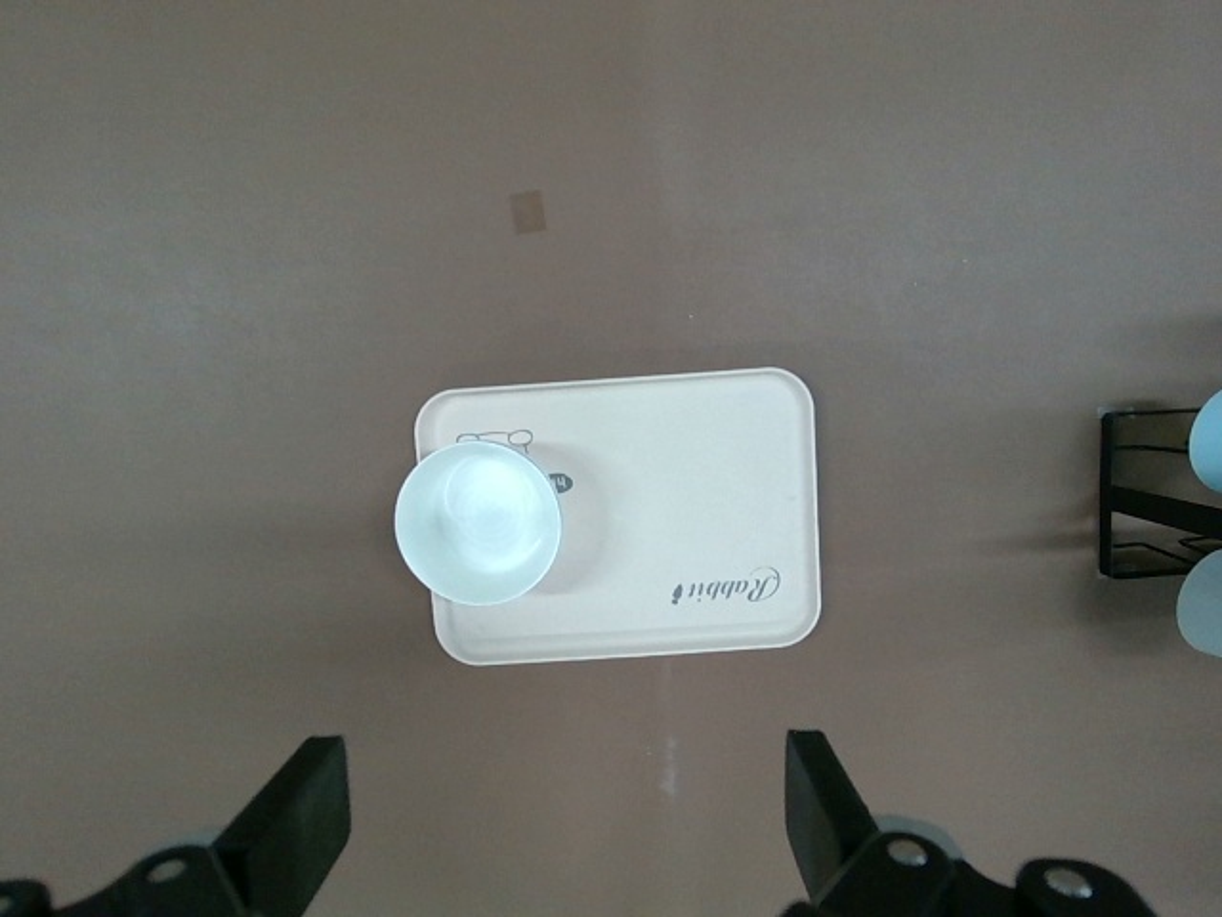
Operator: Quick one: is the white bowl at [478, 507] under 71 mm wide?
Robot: no
